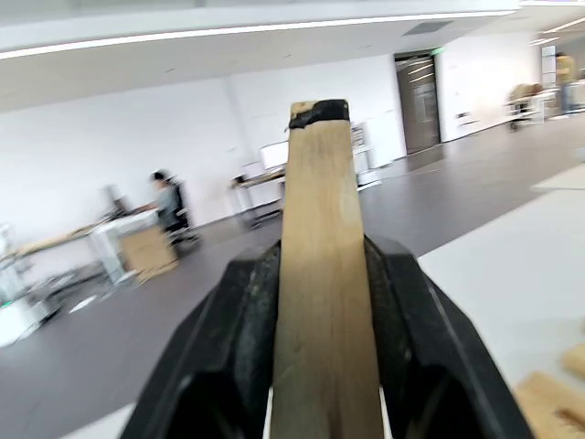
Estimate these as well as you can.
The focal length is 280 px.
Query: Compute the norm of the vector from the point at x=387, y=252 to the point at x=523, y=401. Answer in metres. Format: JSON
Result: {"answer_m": 0.273}
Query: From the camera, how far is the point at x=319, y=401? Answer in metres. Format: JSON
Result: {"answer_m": 0.071}
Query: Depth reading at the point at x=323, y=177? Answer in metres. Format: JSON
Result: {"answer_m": 0.103}
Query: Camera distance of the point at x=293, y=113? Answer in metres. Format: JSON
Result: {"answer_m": 0.117}
